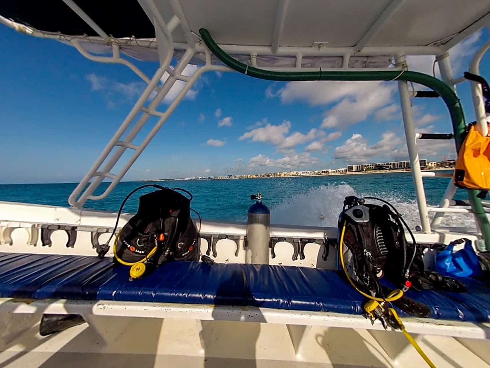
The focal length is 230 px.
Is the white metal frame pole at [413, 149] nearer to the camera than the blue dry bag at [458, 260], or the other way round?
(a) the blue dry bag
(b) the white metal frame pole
(a) the blue dry bag
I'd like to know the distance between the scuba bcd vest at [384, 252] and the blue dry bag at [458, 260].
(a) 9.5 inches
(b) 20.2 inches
(b) 20.2 inches
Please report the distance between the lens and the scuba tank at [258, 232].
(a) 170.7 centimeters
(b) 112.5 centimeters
(a) 170.7 centimeters
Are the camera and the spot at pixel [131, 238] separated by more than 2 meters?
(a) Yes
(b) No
(b) No
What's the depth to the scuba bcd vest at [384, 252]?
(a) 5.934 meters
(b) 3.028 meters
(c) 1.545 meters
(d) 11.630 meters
(c) 1.545 meters
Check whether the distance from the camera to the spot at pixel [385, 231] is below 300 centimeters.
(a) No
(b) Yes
(b) Yes
